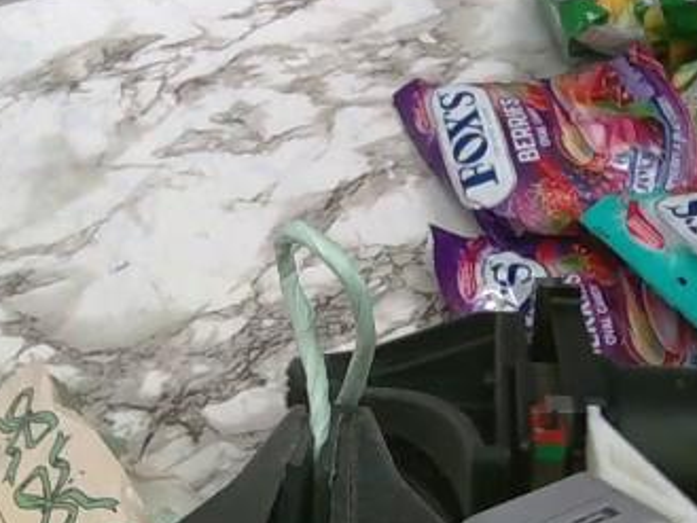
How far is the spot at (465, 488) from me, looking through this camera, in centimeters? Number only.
20
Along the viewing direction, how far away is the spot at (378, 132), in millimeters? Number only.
497
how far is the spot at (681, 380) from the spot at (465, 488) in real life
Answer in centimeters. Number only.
7
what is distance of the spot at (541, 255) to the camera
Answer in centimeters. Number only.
43
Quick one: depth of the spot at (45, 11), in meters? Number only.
0.55
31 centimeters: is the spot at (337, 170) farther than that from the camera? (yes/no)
Yes
